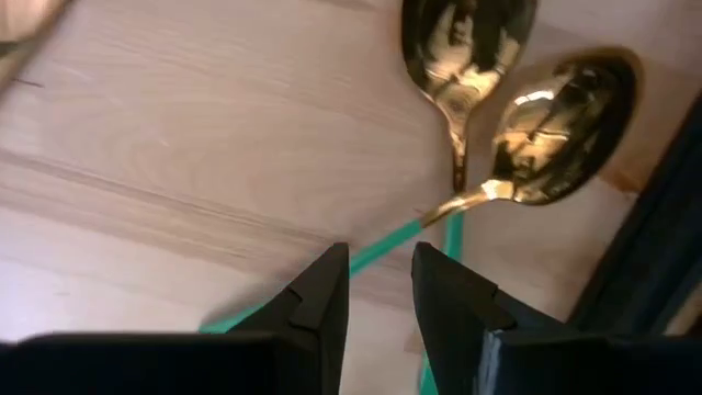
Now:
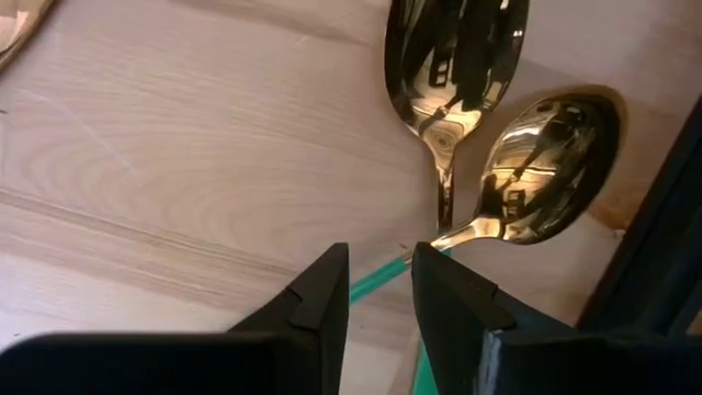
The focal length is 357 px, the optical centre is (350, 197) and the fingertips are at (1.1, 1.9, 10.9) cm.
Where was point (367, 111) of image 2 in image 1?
[382, 77]
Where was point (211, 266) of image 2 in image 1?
[235, 230]
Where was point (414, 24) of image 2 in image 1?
out of view
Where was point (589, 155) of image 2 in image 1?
[603, 118]
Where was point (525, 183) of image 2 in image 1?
[538, 148]
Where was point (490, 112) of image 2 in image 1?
[505, 76]
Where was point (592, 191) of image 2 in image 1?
[604, 155]
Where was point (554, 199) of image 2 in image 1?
[565, 163]
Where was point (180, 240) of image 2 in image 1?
[205, 206]
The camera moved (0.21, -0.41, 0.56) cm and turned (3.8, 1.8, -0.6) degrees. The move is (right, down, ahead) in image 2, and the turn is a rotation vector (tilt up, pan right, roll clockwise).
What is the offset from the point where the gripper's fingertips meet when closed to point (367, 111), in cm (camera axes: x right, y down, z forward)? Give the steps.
Same point in image 1: (382, 77)
Lens distortion: small
With the camera's turn undone = (382, 77) rotated by (-3.8, -1.8, 0.6) degrees = (371, 103)
Shift in y = 103 - 111 = -8 px, too small to triangulate
Estimated depth ≈ 12.1 cm
Right of the camera = (x - centre x) × depth / focal length = (367 - 350) × 12.1 / 357 = 0.6 cm
Down from the camera = (y - centre y) × depth / focal length = (111 - 197) × 12.1 / 357 = -2.9 cm
Offset = (right, down, depth) - fingertips = (0.6, -2.9, 12.1) - (1.1, 1.9, 10.9) = (-0.5, -4.8, 1.2) cm
Between the fingers? no
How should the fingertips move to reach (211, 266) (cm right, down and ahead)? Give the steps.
Same point in image 1: (235, 230)
Lens distortion: small
With the camera's turn undone = (235, 230) rotated by (-3.8, -1.8, 0.6) degrees = (221, 253)
Shift in y = 253 - 266 = -13 px
Pixels from centre = 253 - 197 = 56 px
Depth = (focal length × move down - pixels from centre × move ahead) / shift = (357 × (-0.41) - 56 × 0.56) / (-13) = (-146.37 - 31.36) / (-13) = -177.73 / (-13) = 13.7 cm
Right of the camera = (x - centre x) × depth / focal length = (211 - 350) × 13.7 / 357 = -5.3 cm
Down from the camera = (y - centre y) × depth / focal length = (266 - 197) × 13.7 / 357 = 2.6 cm
Offset = (right, down, depth) - fingertips = (-5.3, 2.6, 13.7) - (1.1, 1.9, 10.9) = (-6.4, 0.7, 2.8) cm
Between the fingers? no
